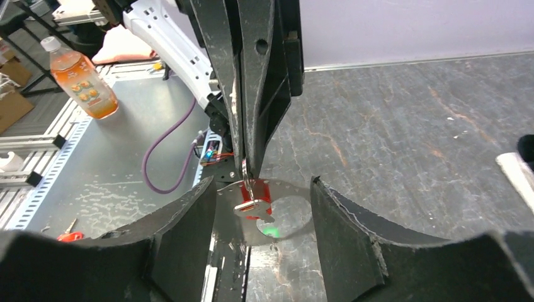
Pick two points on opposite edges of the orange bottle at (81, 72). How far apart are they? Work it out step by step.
True size ~ 8.3 cm
Opposite edges: (62, 87), (93, 65)
Size in pixels = sqrt((93 - 62)**2 + (87 - 65)**2) = 38 px
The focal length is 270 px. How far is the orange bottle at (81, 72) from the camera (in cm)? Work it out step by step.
Depth = focal length * true size / size in pixels = 270 * 8.3 / 38 = 59.0 cm
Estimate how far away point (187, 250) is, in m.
0.10
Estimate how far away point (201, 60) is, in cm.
45.6
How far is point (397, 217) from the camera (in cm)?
44.2
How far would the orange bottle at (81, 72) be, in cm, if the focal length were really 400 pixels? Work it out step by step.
Depth = focal length * true size / size in pixels = 400 * 8.3 / 38 = 87.4 cm
